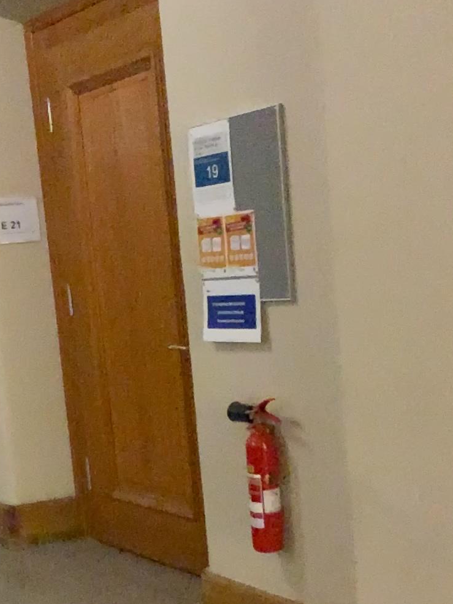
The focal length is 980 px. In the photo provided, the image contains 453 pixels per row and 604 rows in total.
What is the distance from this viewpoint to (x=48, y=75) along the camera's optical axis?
4810 millimetres

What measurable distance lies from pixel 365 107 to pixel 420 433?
88 cm

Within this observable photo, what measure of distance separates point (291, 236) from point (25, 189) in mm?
2113

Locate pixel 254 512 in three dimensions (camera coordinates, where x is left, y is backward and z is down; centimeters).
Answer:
(-10, -332, 72)

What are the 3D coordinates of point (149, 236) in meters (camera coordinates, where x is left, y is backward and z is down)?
(0.33, -4.21, -0.28)

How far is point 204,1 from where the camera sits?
3.30 m

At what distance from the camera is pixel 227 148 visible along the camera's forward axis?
327 centimetres

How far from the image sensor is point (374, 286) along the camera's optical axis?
269 centimetres

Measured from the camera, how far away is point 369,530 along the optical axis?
9.07ft

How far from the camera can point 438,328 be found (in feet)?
8.35

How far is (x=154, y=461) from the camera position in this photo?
436 centimetres

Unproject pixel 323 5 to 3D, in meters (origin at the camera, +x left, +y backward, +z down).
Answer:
(-0.26, -2.76, -0.80)

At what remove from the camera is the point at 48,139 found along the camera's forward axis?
485 centimetres

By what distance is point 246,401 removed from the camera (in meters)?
3.29
